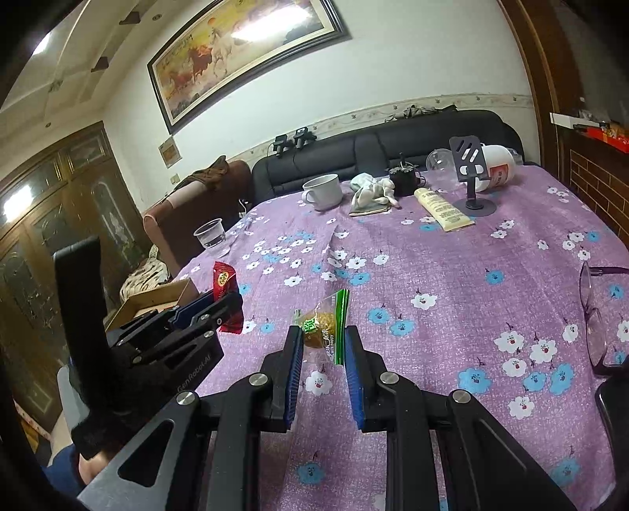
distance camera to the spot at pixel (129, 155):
2.17m
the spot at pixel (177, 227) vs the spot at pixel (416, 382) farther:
The spot at pixel (177, 227)
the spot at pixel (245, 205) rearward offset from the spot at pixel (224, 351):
1.37m
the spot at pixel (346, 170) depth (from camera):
1.40m
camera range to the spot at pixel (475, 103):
1.05m
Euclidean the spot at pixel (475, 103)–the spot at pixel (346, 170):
1.03m
